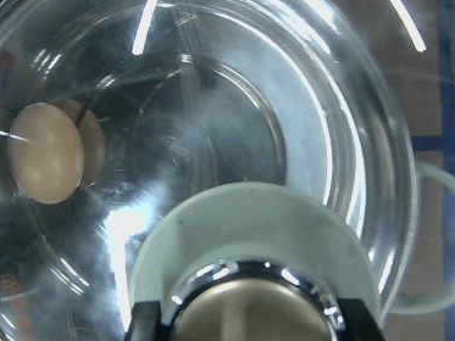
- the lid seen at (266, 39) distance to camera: 26 cm
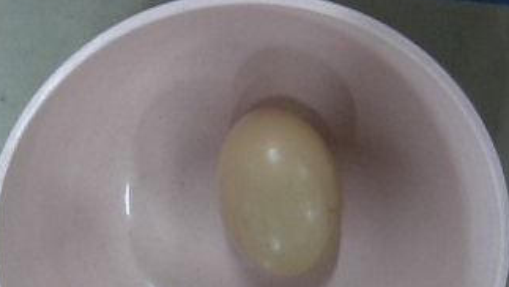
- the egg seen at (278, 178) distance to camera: 23 cm
